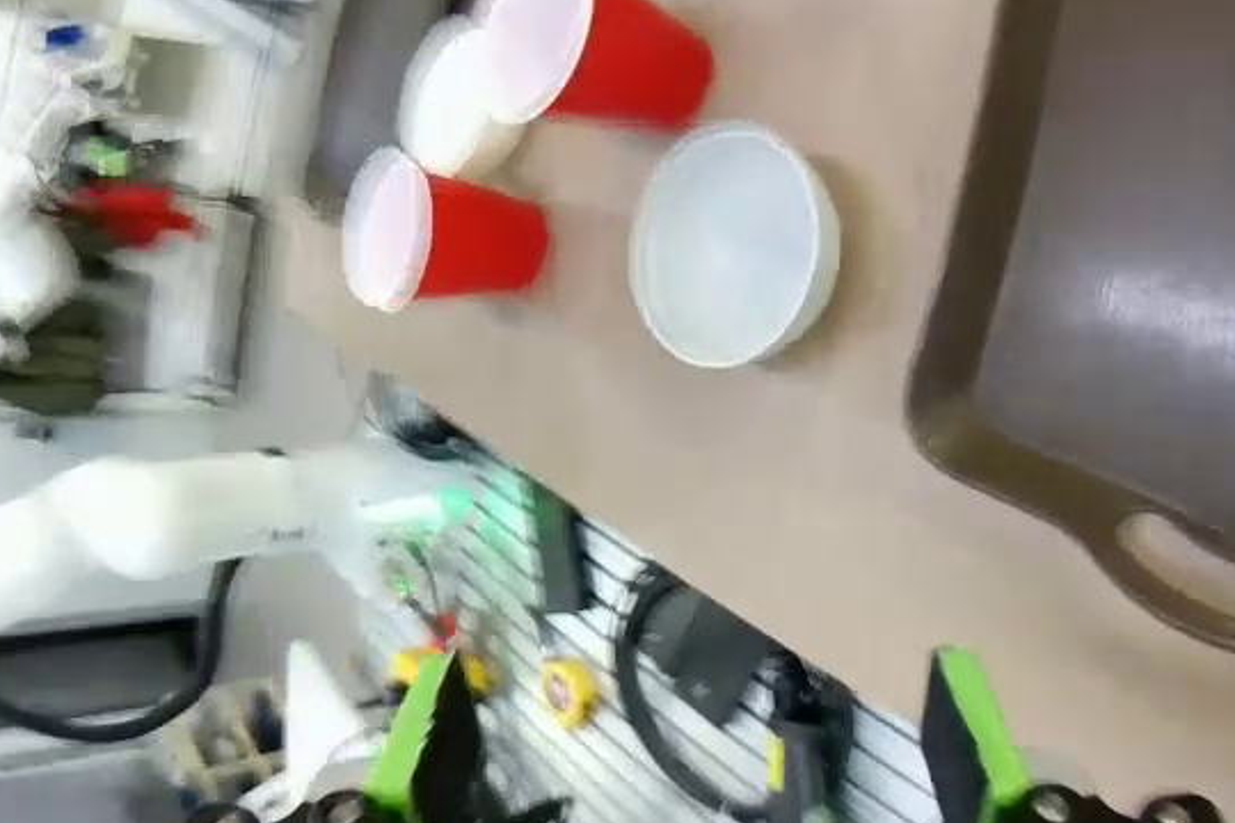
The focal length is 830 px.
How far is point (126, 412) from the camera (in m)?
3.654
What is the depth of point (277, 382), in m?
3.493
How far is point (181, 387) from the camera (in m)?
3.837
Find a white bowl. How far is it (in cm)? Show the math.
Pixel: (737, 234)
Edges: (736, 124), (736, 364)
Size in pixels = 364 − 124 = 240 px
Physical size ≈ 11.6 cm
Distance from the camera = focal length × physical size ÷ size in pixels = 830 × 11.6 ÷ 240 = 40.1 cm
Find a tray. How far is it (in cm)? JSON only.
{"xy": [1160, 360], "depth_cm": 28.1}
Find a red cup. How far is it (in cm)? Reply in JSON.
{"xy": [428, 234], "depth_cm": 45.4}
